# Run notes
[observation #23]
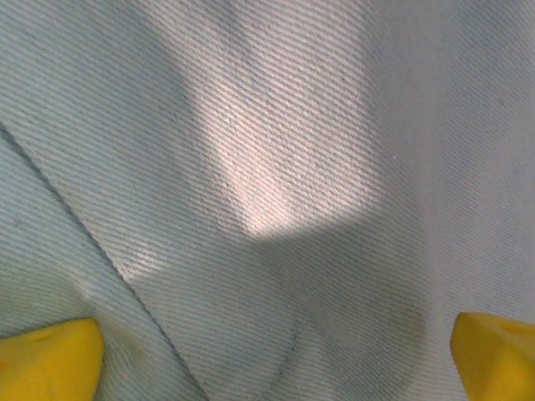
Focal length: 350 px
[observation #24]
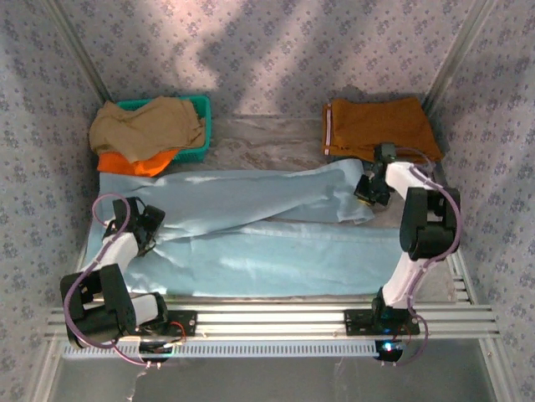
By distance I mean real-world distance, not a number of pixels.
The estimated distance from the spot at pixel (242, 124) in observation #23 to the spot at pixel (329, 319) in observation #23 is 2.5 in.
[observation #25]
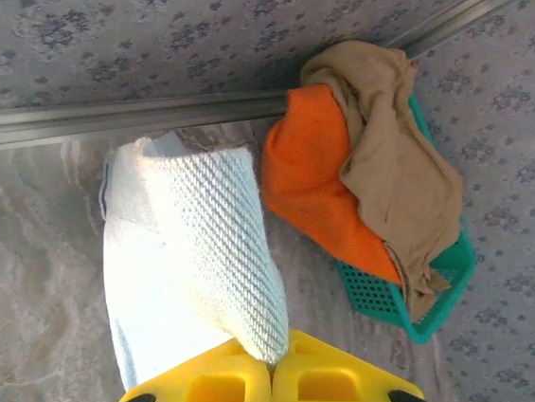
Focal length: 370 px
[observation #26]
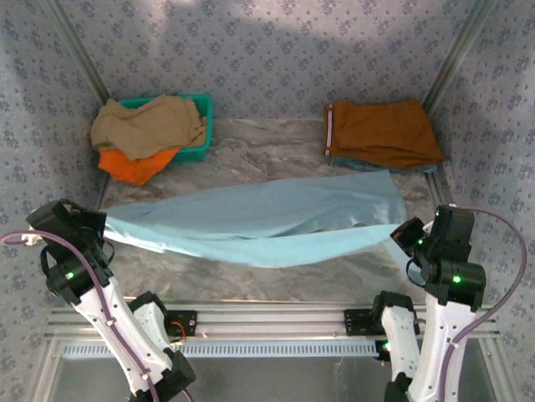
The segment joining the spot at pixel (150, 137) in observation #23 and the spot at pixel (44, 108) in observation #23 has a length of 1.0 in.
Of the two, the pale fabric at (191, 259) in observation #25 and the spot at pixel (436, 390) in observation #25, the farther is the spot at pixel (436, 390) in observation #25.
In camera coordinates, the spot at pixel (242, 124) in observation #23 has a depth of 3.6 in.
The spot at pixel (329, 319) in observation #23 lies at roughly 4.2 in from the camera.
